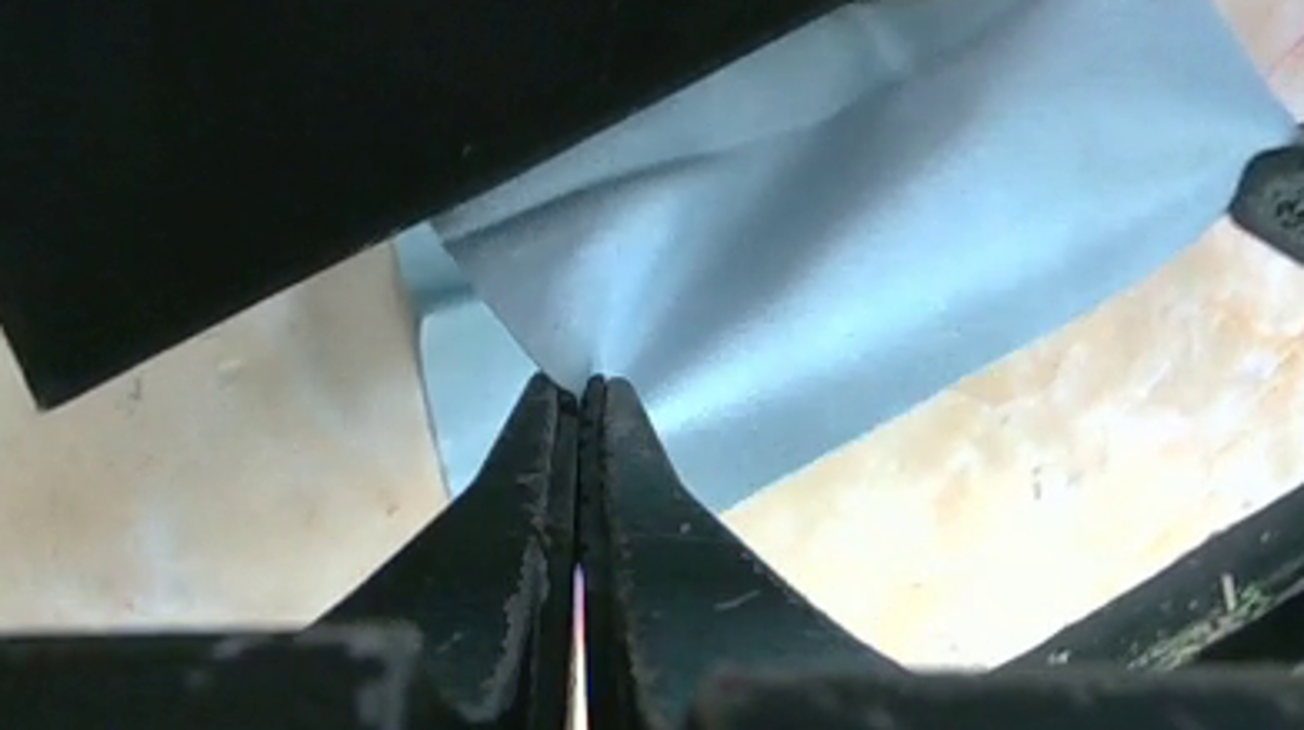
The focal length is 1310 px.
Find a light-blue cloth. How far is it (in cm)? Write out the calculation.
Location: (935, 175)
Edges: (437, 439), (1226, 26)
Size in the image = sqrt((1226 - 437)**2 + (439 - 26)**2) = 891 px
True size ~ 12.1 cm
Distance from the camera = focal length * true size / size in the image = 1310 * 12.1 / 891 = 17.8 cm
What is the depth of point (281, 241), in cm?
13.1
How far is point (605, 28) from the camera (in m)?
0.148
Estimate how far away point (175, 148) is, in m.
0.138
